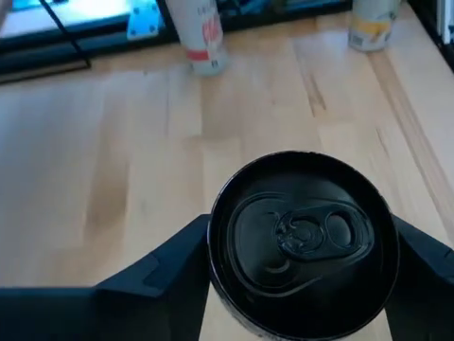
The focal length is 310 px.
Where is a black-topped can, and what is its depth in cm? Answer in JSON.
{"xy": [302, 237], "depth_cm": 9.0}
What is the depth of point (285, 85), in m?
0.414
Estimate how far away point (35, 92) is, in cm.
47.1
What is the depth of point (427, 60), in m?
0.408
